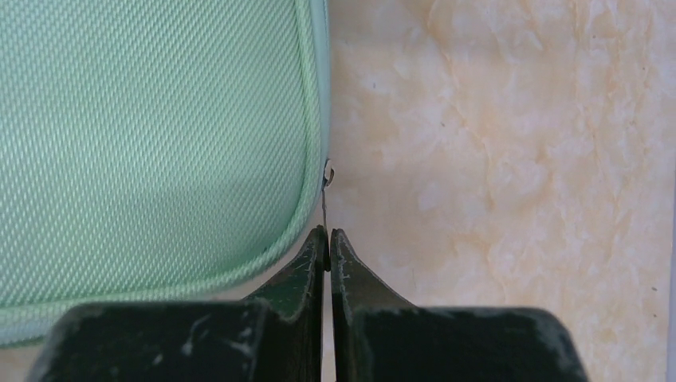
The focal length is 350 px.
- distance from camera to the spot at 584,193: 27.6 cm
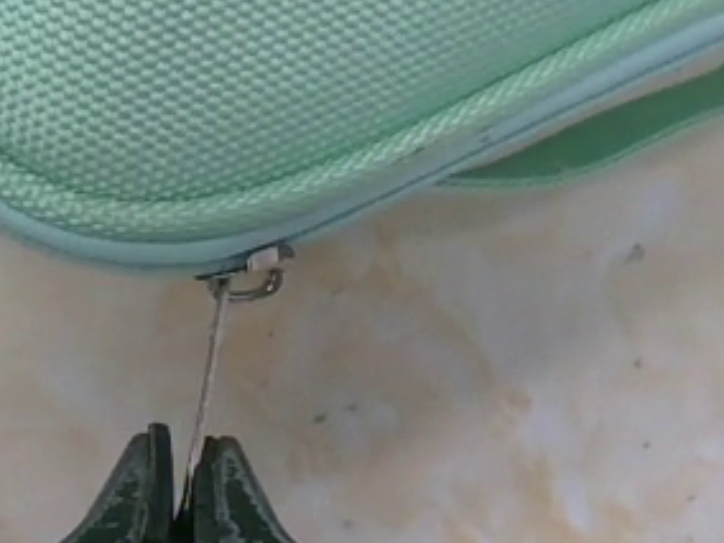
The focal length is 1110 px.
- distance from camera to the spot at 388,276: 24.8 cm
